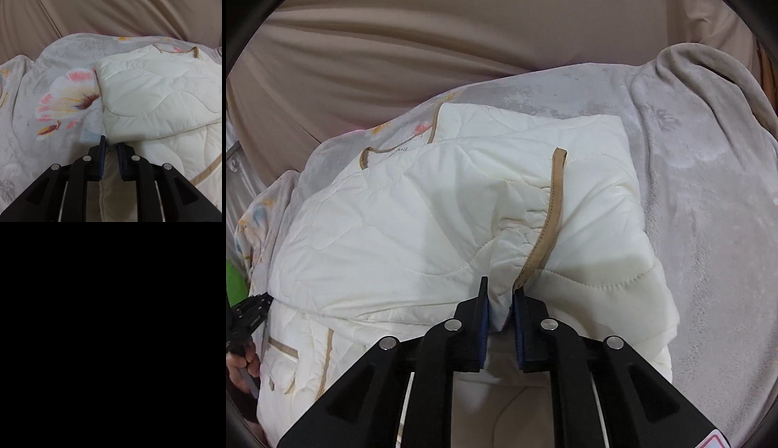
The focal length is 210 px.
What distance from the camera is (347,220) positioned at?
0.167 m

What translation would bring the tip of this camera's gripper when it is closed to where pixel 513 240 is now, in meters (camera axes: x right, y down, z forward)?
(0.005, -0.031, -0.005)

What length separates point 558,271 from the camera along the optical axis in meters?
0.119

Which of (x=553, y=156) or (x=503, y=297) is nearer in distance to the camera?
(x=503, y=297)

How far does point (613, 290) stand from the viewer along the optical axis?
100 mm

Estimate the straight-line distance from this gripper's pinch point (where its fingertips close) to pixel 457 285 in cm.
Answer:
3.0

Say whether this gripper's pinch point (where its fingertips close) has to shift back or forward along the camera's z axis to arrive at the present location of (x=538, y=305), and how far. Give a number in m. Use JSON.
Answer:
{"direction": "back", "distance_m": 0.040}

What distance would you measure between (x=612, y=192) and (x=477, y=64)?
386mm

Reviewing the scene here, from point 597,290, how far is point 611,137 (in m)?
0.131

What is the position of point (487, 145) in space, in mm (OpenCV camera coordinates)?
(-13, -67, 158)

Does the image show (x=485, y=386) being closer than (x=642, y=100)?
Yes

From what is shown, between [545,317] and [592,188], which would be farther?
[592,188]

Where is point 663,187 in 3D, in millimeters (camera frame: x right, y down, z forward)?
(150, -40, 154)

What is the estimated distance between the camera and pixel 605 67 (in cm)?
27.9

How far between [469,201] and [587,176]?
0.275ft

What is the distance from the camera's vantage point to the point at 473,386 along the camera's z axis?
0.315 feet

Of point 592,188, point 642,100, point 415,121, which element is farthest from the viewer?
point 415,121

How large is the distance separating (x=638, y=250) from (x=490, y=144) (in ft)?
0.421

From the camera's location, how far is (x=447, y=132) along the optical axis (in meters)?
0.230

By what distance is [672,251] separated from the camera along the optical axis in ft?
0.403

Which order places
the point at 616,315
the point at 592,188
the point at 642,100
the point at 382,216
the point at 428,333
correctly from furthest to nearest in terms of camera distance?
the point at 642,100 > the point at 382,216 > the point at 592,188 > the point at 616,315 > the point at 428,333

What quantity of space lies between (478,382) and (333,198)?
228mm

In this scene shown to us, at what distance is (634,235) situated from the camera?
4.25 inches

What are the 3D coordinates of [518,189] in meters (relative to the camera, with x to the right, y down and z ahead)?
(0.010, -0.027, 0.139)

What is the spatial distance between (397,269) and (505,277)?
8.6cm

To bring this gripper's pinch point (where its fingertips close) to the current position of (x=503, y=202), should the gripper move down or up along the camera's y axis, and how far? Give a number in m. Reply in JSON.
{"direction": "up", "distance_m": 0.055}

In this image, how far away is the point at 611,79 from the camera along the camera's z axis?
0.260 meters
